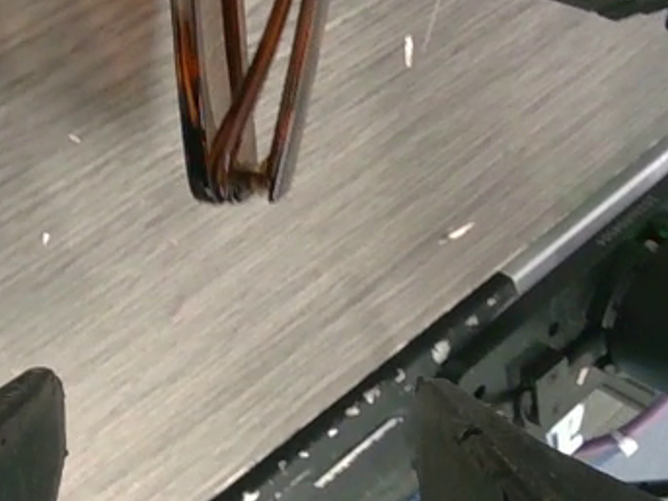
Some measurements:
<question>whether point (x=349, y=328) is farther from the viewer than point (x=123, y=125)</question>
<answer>yes</answer>
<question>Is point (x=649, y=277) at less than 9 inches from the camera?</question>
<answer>no</answer>
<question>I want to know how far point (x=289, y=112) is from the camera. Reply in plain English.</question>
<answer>5.7 inches.</answer>
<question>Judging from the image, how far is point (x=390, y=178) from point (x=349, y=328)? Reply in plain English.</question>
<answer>I'd say 1.9 inches.</answer>
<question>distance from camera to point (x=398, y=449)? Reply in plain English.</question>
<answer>I'd say 12.0 inches.</answer>
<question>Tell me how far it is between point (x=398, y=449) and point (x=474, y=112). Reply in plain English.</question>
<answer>Looks like 4.8 inches.</answer>
